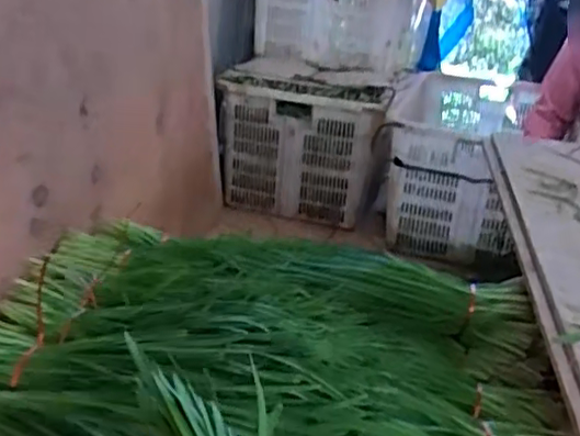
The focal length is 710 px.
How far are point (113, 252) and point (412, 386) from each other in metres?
0.474

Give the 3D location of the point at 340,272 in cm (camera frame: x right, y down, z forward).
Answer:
(7.0, 7.6, 98.1)

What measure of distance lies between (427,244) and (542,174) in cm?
52.7

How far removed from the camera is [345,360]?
772mm

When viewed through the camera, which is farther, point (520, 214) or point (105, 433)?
point (520, 214)

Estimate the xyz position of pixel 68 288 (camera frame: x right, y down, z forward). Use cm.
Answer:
(-30.0, 9.5, 95.3)

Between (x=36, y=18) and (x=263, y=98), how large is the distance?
860mm

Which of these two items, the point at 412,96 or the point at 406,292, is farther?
the point at 412,96

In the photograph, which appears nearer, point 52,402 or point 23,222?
point 52,402

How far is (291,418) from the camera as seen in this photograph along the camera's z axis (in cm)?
67.3

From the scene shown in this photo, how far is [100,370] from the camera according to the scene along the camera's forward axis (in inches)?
29.04

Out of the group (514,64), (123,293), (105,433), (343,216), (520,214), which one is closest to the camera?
(105,433)

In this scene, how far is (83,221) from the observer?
1089 mm

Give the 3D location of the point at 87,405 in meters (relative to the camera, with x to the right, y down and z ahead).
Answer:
(-0.190, 0.175, 0.654)

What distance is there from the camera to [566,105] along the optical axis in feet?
5.590

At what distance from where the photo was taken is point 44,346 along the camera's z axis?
2.577ft

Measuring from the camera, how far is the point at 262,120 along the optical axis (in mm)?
1811

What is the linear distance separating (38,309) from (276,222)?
3.480 feet

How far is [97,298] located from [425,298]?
1.456 ft

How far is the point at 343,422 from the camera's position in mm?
687

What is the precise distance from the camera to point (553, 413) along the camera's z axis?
2.956 ft

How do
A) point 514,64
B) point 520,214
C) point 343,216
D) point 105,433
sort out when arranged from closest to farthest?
1. point 105,433
2. point 520,214
3. point 343,216
4. point 514,64

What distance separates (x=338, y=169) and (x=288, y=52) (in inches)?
13.82
